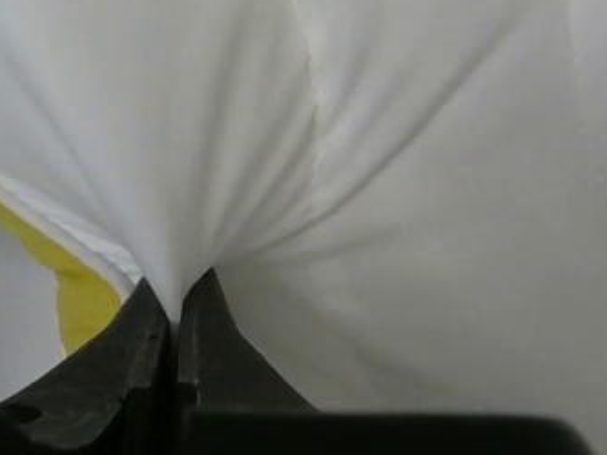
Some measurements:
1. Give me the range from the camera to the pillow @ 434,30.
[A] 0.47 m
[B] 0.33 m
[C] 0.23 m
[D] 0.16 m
C
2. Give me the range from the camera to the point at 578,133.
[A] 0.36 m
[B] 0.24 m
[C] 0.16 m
B
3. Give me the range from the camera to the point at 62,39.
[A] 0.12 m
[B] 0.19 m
B
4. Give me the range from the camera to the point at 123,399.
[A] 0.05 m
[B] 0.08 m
B
